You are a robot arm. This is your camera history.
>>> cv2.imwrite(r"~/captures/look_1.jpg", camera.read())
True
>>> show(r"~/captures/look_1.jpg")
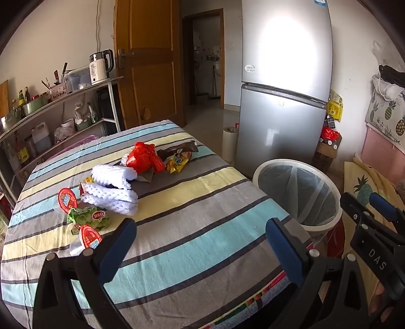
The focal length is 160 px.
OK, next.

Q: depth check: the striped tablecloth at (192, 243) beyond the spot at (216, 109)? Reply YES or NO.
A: NO
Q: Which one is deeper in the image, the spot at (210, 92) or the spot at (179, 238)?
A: the spot at (210, 92)
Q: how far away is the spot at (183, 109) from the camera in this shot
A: 172.3 cm
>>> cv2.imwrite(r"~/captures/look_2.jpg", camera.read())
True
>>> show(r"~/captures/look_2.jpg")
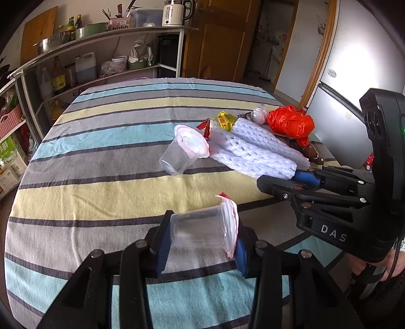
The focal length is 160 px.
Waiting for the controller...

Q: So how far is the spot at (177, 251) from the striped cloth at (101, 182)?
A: 10.5 cm
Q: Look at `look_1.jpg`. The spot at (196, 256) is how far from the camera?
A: 16.1 cm
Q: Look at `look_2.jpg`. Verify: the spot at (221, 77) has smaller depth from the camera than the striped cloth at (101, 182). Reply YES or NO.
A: NO
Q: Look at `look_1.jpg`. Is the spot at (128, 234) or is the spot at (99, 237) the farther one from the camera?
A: the spot at (99, 237)
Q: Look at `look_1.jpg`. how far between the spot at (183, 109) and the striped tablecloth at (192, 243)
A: 177.2 cm
